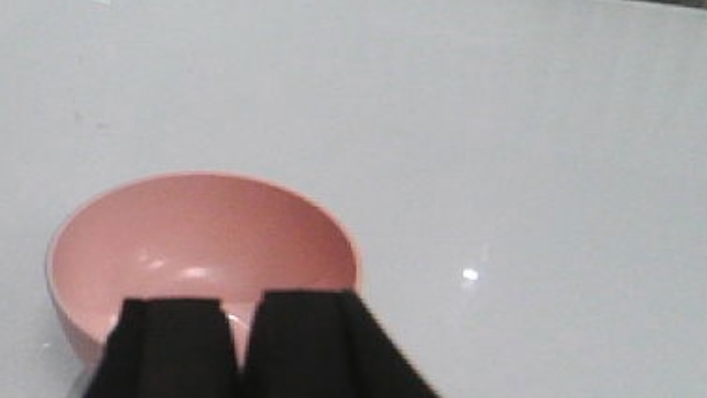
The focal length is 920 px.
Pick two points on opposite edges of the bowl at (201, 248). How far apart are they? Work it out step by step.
Real size ≈ 13.3 cm
Opposite edges: (47, 267), (357, 267)
Size in the image = 357 − 47 = 310 px
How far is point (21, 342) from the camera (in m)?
0.424
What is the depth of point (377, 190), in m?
0.549
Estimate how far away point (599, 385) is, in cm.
41.1
